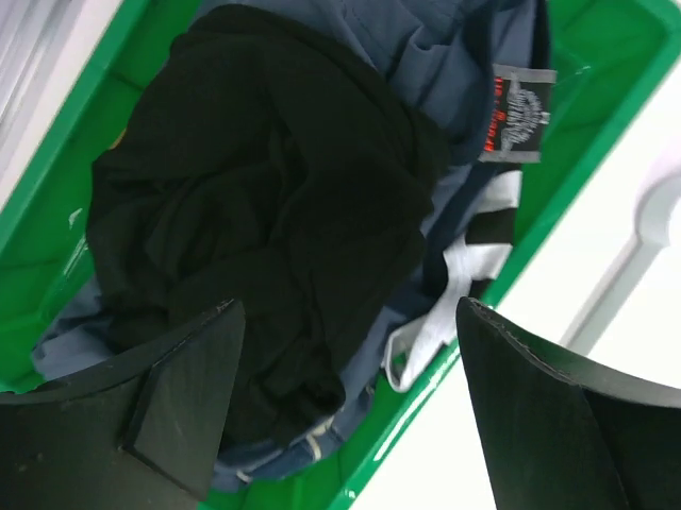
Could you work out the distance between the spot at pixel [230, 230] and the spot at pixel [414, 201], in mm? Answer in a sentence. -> The distance separating the spot at pixel [230, 230] and the spot at pixel [414, 201] is roughly 86 millimeters.
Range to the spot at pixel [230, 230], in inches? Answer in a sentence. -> From the viewpoint of this photo, the spot at pixel [230, 230] is 7.5 inches away.
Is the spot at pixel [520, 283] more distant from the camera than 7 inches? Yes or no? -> Yes
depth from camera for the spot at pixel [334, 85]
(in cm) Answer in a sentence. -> Seen from the camera, the spot at pixel [334, 85] lies at a depth of 14.7 centimeters.
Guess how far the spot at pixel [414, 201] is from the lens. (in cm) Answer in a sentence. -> The camera sees the spot at pixel [414, 201] at a depth of 15.3 centimeters.
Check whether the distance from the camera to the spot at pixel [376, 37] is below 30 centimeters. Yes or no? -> Yes
